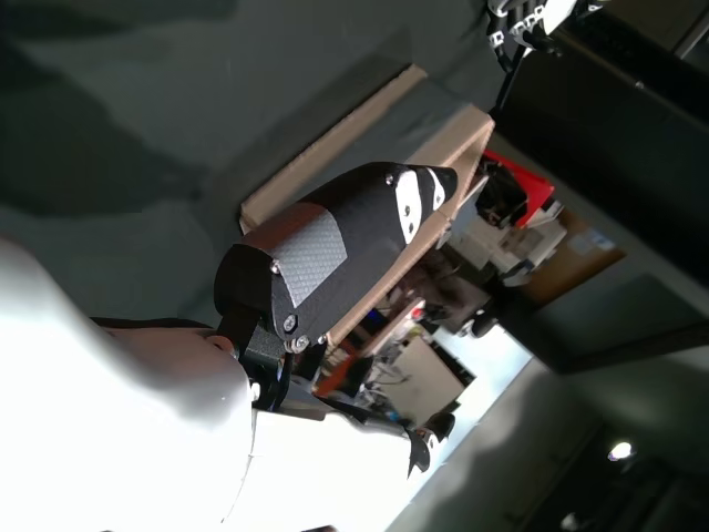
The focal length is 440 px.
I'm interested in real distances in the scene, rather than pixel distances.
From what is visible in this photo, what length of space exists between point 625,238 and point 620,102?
932 mm

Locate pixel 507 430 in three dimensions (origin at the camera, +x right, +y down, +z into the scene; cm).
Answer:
(179.1, 193.7, 519.6)

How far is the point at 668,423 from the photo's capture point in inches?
157.93

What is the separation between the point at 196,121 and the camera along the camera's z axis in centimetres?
25.0

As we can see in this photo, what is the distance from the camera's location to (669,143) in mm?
2375

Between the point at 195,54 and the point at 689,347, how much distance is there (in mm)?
3957

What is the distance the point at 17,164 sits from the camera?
0.188 metres

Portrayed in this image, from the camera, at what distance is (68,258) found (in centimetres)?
24.8

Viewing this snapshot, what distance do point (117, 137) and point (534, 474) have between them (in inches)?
230.31

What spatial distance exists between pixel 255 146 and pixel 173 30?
11.2 centimetres

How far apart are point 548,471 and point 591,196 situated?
3589 millimetres

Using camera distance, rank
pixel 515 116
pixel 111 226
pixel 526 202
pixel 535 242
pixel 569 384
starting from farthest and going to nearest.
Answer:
pixel 569 384
pixel 535 242
pixel 515 116
pixel 526 202
pixel 111 226

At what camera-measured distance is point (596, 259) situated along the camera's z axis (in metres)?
4.086

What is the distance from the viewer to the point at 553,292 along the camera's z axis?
497.7 cm

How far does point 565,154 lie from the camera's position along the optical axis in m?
3.013

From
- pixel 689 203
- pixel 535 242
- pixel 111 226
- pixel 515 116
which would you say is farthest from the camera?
pixel 535 242

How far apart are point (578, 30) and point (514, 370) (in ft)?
17.162

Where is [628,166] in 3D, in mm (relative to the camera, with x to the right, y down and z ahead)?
(1677, -633, 2681)

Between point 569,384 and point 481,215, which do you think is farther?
point 569,384

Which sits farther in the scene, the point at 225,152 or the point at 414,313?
the point at 414,313

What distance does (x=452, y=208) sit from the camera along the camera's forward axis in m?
0.541

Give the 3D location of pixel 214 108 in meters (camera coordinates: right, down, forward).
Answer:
(-0.084, -0.094, 0.253)

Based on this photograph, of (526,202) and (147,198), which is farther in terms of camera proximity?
(526,202)
